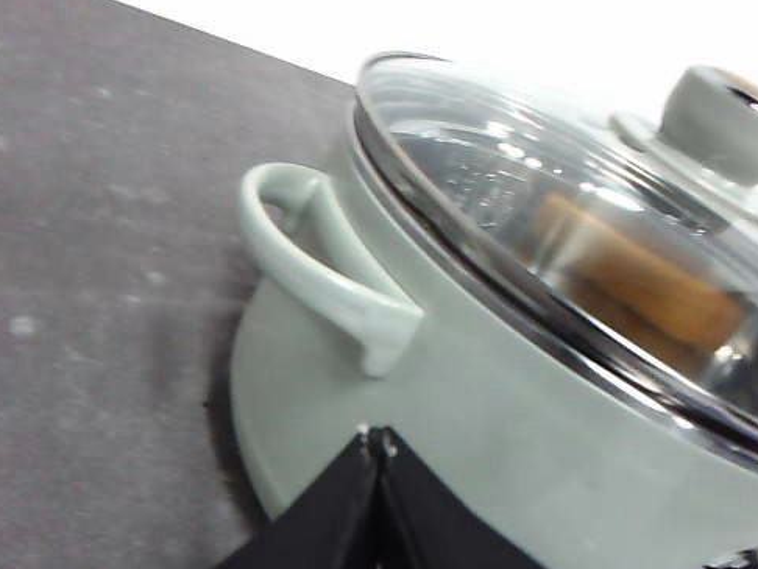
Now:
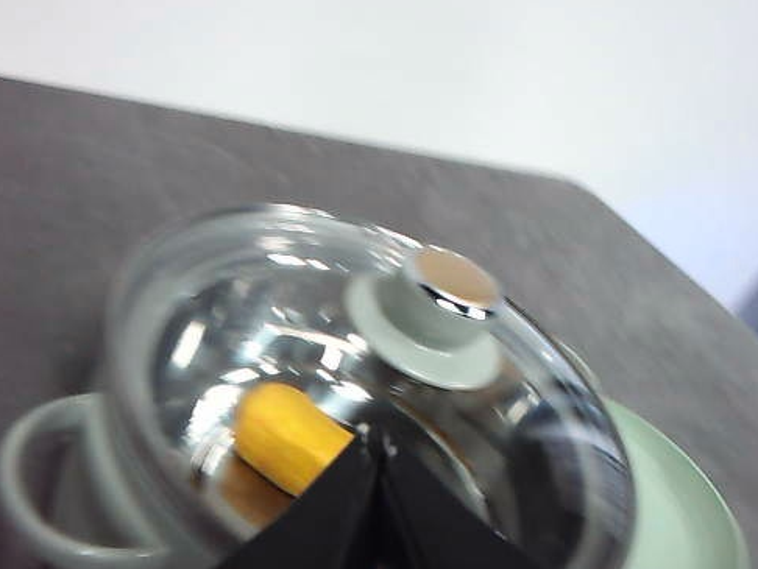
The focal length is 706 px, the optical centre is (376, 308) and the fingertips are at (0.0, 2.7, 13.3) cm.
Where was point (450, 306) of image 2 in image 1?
out of view
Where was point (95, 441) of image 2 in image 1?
[332, 206]
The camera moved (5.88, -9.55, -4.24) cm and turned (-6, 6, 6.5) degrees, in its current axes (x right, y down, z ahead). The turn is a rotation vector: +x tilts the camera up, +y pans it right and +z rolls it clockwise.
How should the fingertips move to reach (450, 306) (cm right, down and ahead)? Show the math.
Same point in image 1: out of view, so can't triangulate
Depth ≈ 26.6 cm
Right of the camera = (x − centre x) × depth / focal length = (450 − 376) × 26.6 / 706 = 2.8 cm
Down from the camera = (y − centre y) × depth / focal length = (306 − 308) × 26.6 / 706 = -0.1 cm
Offset = (right, down, depth) − fingertips = (2.8, -0.1, 26.6) − (0.0, 2.7, 13.3) = (2.8, -2.8, 13.3) cm
Would the fingertips close on that exact spot? no
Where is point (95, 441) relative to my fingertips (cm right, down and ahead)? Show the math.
Same point in image 1: (332, 206)
Lens distortion: small
Corrected for the turn = (332, 206) rotated by (6, -6, -6.5) degrees = (239, 137)
Parallax in y = 137 − 441 = -304 px
Pixels from centre = 137 − 308 = -171 px
Depth = (focal length × move down − pixels from centre × move ahead) / parallax = (706 × (-9.55) − (-171) × (-4.24)) / (-304) = (-6742.3 − 725.04) / (-304) = -7467.34 / (-304) = 24.6 cm
Right of the camera = (x − centre x) × depth / focal length = (95 − 376) × 24.6 / 706 = -9.8 cm
Down from the camera = (y − centre y) × depth / focal length = (441 − 308) × 24.6 / 706 = 4.6 cm
Offset = (right, down, depth) − fingertips = (-9.8, 4.6, 24.6) − (0.0, 2.7, 13.3) = (-9.8, 1.9, 11.3) cm
Would the fingertips close on that exact spot? no
